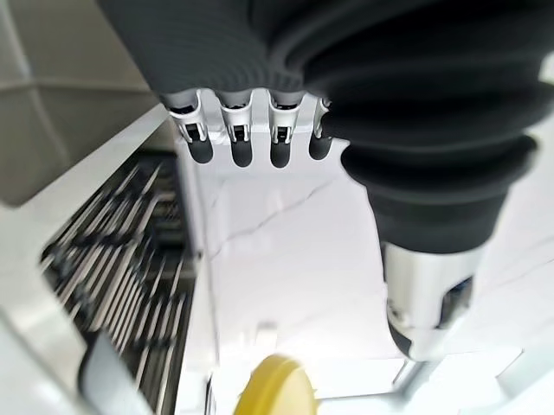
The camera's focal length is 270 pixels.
Report the depth value at pixel x=234, y=337. Answer in centimetres. No need to be exact. -> 88
Pixel x=178, y=88 is how far from the camera? Answer in centimetres. No need to be exact. -> 8
Estimate the real-world distance between pixel x=234, y=337 and pixel x=464, y=261. Answer in centimetres. No need to be exact. -> 91
What's the spatial distance between pixel x=312, y=228 and pixel x=192, y=68? Answer in centimetres. No need to be exact. -> 62
